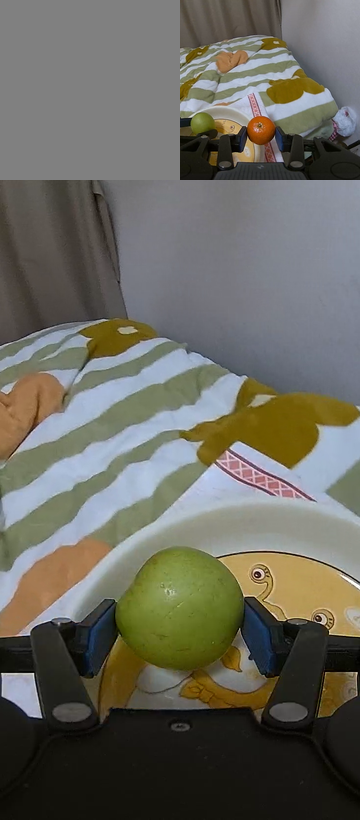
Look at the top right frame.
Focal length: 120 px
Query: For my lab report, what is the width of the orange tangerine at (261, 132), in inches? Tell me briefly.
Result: I'd say 1.3 inches.
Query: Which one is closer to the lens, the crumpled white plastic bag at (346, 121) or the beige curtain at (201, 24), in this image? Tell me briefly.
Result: The crumpled white plastic bag, it seems.
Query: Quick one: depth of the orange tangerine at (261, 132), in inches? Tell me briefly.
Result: The orange tangerine at (261, 132) sits about 5.0 inches away.
